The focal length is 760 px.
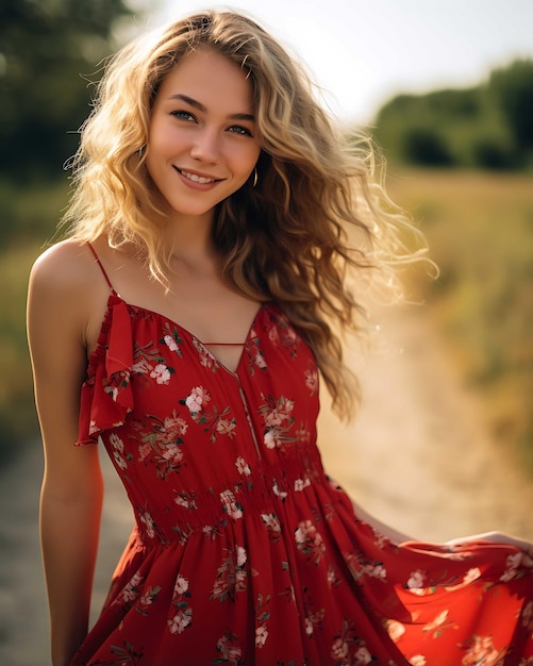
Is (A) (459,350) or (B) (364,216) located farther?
(A) (459,350)

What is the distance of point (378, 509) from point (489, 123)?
26291mm

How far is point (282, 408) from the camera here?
7.00ft

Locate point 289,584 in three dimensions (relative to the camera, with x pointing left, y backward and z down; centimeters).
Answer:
(-6, -202, 67)

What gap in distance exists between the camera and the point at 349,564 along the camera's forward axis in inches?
84.1

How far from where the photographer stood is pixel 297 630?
199 centimetres

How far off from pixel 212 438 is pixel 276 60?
44.5 inches

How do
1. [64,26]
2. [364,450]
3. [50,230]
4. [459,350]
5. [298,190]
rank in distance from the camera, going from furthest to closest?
[64,26] > [50,230] > [459,350] > [364,450] > [298,190]

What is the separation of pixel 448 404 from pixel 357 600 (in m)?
5.29

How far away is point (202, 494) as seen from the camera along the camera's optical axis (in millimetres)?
2016

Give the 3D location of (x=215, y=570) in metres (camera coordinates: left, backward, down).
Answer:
(0.14, -2.00, 0.63)

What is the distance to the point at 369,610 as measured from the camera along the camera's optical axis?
213cm

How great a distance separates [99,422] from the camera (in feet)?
6.29

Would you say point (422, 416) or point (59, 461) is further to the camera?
point (422, 416)

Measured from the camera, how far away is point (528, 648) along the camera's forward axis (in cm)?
209

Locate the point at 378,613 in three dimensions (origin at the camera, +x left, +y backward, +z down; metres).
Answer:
(-0.31, -2.12, 0.79)

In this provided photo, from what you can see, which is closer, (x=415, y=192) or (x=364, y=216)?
(x=364, y=216)

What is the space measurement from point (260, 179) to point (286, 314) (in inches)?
19.7

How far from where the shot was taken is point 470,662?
211 cm

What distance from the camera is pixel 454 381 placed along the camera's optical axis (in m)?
7.85

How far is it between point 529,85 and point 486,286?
2185cm

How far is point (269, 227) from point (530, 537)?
9.75 ft

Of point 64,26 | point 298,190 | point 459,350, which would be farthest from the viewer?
point 64,26
